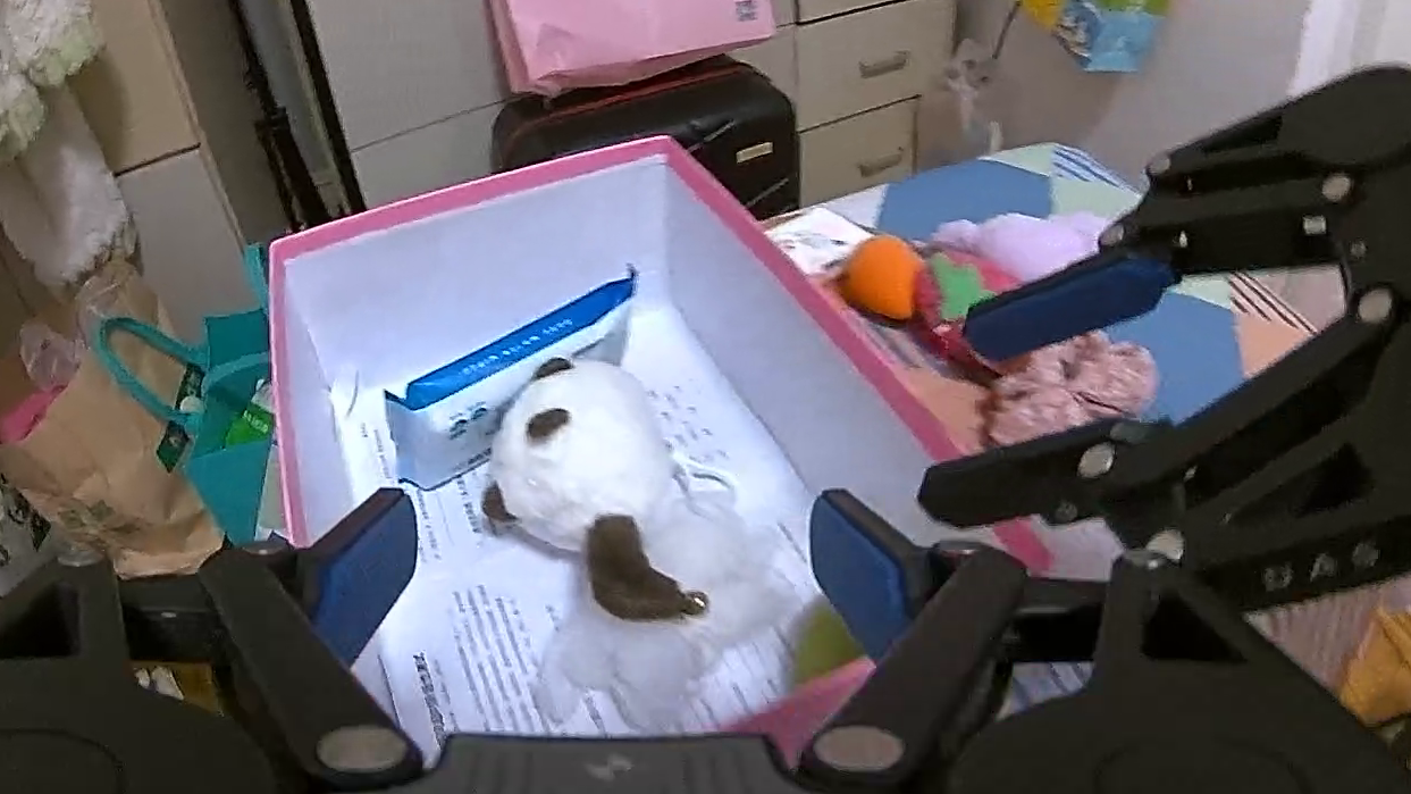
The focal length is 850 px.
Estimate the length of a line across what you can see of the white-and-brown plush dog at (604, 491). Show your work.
Physical span ≈ 8.1 cm
Edge pixels: (489, 520), (674, 474)
Span in the image = sqrt((674 - 489)^2 + (520 - 474)^2) = 191 px
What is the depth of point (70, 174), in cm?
94.7
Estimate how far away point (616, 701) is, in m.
0.299
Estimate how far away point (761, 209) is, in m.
1.059
